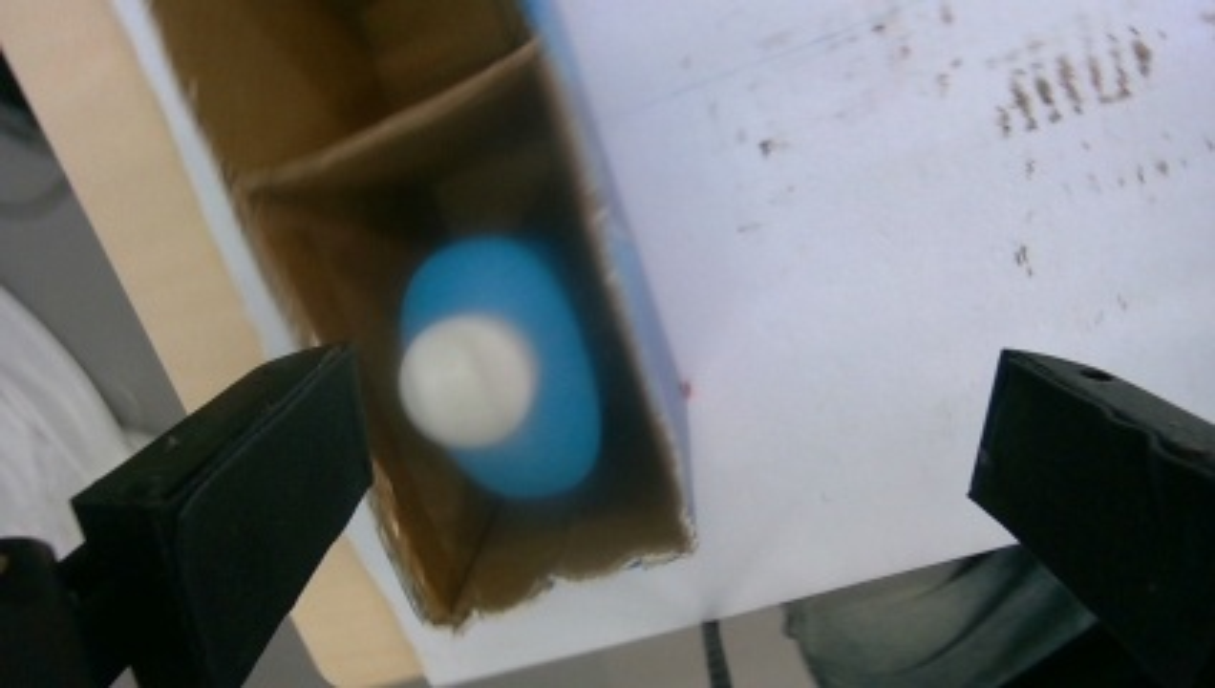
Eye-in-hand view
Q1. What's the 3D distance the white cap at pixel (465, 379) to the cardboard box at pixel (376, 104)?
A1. 21.5 cm

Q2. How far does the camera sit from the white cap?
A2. 14.9 cm

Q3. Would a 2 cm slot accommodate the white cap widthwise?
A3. No

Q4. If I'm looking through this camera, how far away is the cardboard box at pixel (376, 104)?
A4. 30.4 cm

